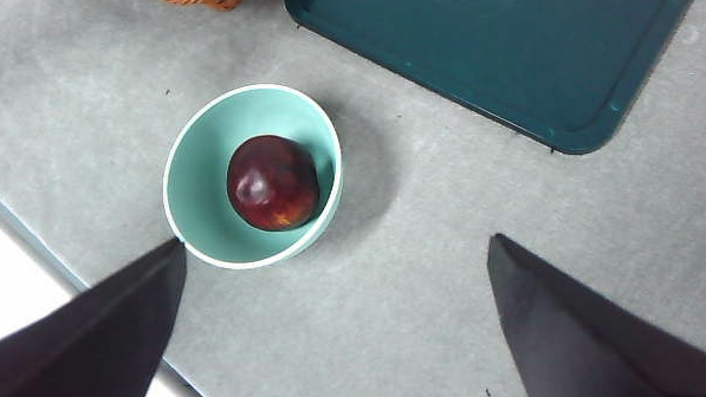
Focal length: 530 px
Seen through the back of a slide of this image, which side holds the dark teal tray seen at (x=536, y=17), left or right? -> left
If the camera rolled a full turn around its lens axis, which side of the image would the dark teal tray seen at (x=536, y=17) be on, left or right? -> right
